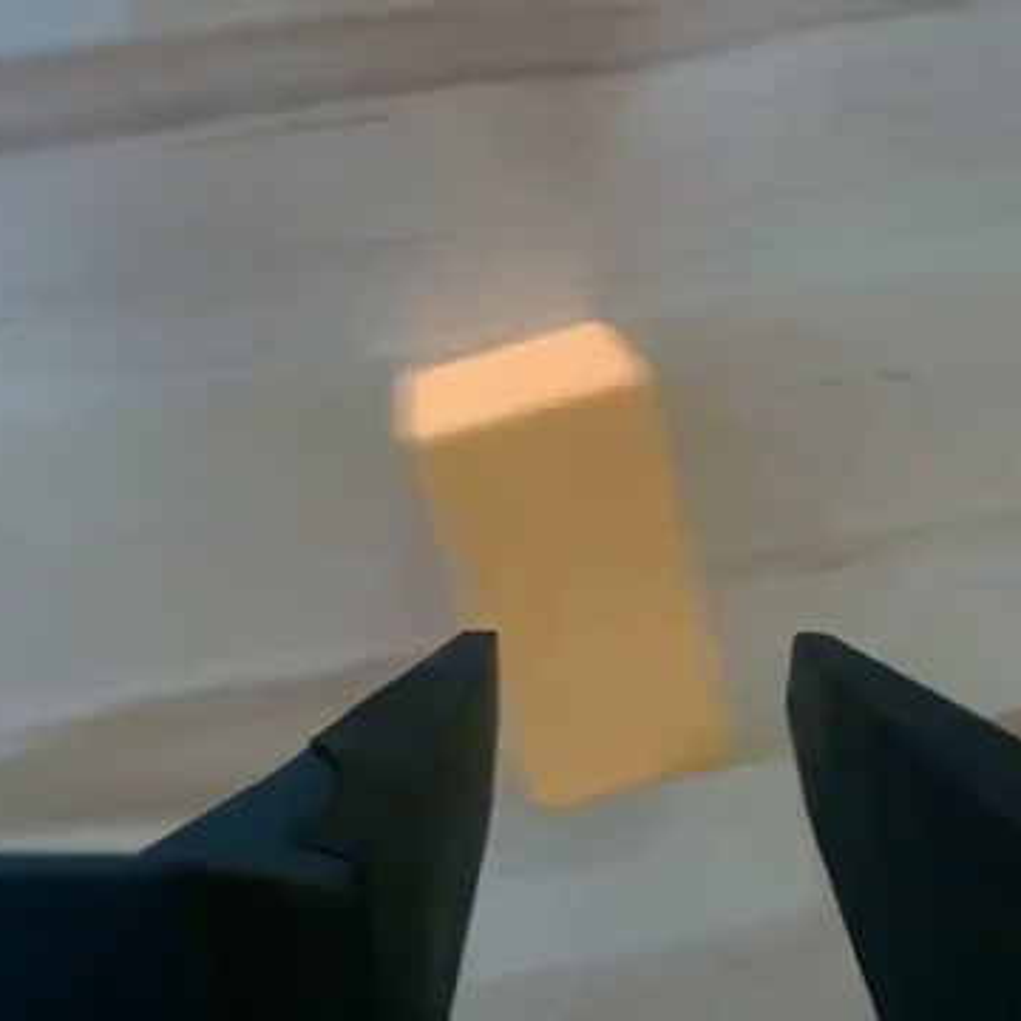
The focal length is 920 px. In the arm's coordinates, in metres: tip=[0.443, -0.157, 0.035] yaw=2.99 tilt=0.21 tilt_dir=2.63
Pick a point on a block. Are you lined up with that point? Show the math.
Block: at (528, 421)
Going straight down, the gripper lands at: (635, 625)
Error right in the picture ≈ -0.012 m
Error up in the picture ≈ 0.028 m
Picture right, in the arm's axes = (cos(yaw), sin(yaw)) = (cos(2.99), sin(2.99)) = (-0.989, 0.151)
Picture up, in the arm's axes = (-sin(yaw), cos(yaw)) = (-0.151, -0.989)
Move = error right * picture right + error up * picture up = -0.012 * (-0.989, 0.151) + 0.028 * (-0.151, -0.989) = (0.008, -0.030) m
Target = tip + move = (0.443, -0.157) + (0.008, -0.030) = (0.451, -0.187) m
Distance to move = sqrt(0.008^2 + (-0.030)^2) = 0.031 m
Lined up (within 0.02 m)? 0.031 >= 0.02, so no
